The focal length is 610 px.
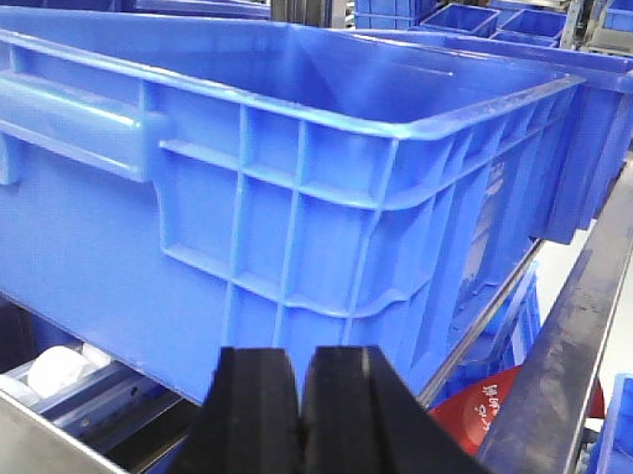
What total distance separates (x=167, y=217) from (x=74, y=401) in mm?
159

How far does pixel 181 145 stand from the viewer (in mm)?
243

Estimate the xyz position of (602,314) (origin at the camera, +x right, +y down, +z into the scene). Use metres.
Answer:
(0.192, 0.053, 0.429)

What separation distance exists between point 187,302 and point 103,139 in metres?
0.079

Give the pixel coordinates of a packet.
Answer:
(497,409)

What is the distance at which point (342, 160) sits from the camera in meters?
0.217

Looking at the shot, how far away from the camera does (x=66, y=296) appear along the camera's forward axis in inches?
12.83

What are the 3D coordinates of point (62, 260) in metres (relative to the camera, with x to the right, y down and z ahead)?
(-0.131, 0.012, 0.320)

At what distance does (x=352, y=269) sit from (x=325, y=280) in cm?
1.2

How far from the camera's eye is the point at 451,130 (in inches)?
9.13

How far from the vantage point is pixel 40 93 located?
260mm

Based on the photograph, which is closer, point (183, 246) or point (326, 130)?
point (326, 130)

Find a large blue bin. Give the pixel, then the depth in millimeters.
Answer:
(275,160), 227 millimeters

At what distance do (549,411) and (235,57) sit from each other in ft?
1.371

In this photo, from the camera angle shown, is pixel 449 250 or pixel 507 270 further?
pixel 507 270

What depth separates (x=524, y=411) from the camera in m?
0.319

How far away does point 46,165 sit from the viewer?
0.306m

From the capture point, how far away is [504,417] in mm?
313

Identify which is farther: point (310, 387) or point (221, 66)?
point (221, 66)
